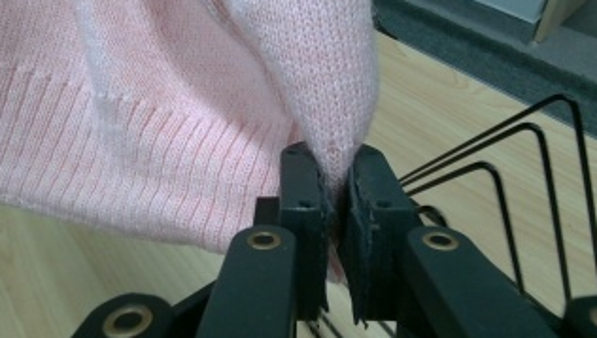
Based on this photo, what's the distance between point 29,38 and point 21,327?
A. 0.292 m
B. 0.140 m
A. 0.292 m
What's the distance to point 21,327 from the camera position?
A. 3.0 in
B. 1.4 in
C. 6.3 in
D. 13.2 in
D. 13.2 in
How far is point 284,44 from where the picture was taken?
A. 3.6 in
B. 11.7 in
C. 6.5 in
A. 3.6 in
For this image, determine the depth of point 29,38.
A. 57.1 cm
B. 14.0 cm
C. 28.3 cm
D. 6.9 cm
B. 14.0 cm
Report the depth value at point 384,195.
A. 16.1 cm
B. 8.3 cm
B. 8.3 cm
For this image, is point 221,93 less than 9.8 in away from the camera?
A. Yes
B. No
A. Yes
